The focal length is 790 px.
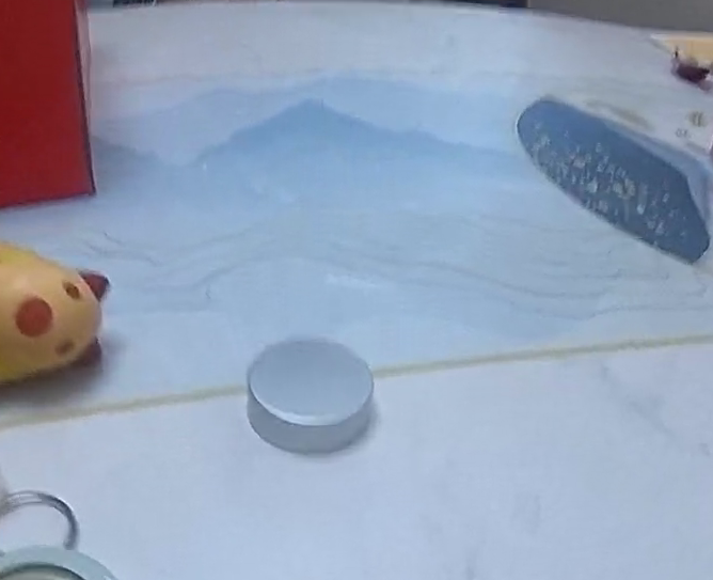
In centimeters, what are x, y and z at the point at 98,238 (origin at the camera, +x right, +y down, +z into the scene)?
(-10.9, -2.5, 33.0)

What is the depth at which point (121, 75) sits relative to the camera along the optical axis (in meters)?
0.488

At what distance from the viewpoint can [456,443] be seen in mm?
252

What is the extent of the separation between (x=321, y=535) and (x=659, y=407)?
5.49 inches

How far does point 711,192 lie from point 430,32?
0.265m

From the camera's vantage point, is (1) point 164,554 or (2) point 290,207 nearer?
(1) point 164,554

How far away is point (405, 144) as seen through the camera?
0.428 metres

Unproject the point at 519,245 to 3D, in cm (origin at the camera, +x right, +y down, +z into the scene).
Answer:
(7.3, -2.2, 35.5)

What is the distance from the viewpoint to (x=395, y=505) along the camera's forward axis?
0.228 metres

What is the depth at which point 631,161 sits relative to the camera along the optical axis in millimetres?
452

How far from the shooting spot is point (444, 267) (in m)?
0.333

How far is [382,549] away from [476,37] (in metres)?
0.490

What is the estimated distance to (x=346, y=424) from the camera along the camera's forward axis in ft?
0.788

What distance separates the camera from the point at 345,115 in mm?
452

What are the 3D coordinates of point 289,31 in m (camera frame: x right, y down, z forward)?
(-0.048, -0.197, 0.577)

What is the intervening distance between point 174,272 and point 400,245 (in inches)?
3.81

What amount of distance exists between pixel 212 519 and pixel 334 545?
36 mm

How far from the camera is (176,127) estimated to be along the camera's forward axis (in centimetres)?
42.4

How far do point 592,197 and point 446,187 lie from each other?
0.261ft

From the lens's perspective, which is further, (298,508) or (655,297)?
(655,297)

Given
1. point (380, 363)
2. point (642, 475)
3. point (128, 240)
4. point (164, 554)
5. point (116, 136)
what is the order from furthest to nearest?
point (116, 136) > point (128, 240) > point (380, 363) > point (642, 475) > point (164, 554)

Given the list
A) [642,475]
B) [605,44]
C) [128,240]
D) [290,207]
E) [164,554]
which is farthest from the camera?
[605,44]

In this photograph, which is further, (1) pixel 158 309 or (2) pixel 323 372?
(1) pixel 158 309
